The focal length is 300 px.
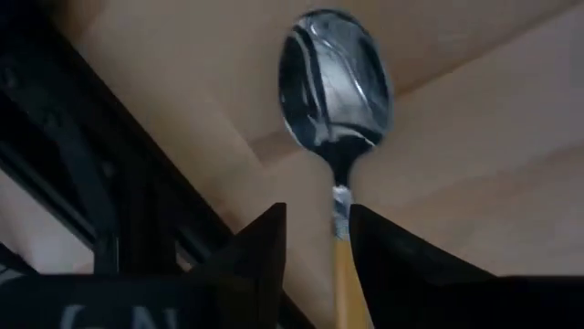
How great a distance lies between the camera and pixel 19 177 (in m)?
0.14

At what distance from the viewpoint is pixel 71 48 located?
122mm

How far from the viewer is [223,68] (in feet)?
0.38

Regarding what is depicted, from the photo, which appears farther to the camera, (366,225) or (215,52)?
(215,52)

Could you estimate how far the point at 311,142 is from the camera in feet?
0.38

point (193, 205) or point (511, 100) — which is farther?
point (193, 205)

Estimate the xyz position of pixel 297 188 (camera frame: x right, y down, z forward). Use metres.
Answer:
(0.002, 0.010, 0.141)

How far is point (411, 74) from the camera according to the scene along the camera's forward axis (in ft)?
0.35

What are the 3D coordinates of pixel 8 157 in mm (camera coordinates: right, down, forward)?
(-133, -5, 136)

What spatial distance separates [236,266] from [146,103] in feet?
0.33

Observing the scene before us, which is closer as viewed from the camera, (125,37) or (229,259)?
(229,259)

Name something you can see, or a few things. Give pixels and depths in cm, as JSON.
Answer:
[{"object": "handle", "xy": [344, 273], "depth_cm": 15.1}]

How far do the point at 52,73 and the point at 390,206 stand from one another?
153mm

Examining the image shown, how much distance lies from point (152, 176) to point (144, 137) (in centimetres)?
1.9

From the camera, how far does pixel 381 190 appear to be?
0.13 metres

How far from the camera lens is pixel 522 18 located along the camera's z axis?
93 mm

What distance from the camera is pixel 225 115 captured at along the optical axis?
0.13 meters

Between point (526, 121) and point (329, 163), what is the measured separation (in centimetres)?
7.4
